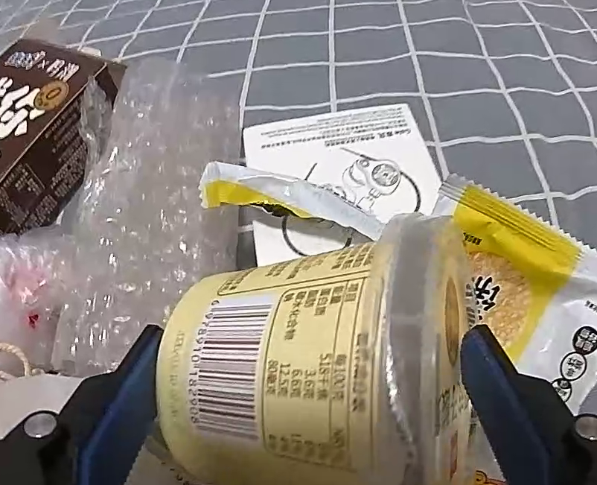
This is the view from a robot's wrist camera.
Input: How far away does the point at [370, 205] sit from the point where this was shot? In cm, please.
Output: Approximately 15.7 cm.
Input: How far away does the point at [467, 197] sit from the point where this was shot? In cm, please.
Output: Approximately 13.2 cm.
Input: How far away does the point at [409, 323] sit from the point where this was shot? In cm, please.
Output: Approximately 8.5 cm.
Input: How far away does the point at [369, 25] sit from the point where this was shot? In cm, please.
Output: Approximately 27.9 cm.
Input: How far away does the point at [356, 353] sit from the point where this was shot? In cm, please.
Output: Approximately 8.4 cm.
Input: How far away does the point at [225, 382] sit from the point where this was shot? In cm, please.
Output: Approximately 9.5 cm.
